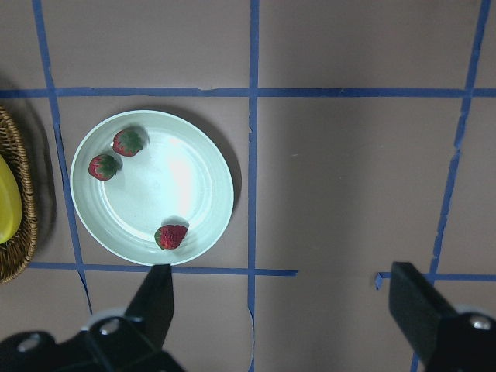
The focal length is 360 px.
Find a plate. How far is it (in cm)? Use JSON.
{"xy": [176, 182], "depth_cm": 44.5}
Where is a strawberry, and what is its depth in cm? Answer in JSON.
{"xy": [169, 235], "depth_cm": 44.2}
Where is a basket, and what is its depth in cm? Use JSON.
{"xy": [18, 249], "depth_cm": 47.1}
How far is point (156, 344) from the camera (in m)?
0.116
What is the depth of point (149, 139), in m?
0.428
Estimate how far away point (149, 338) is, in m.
0.111
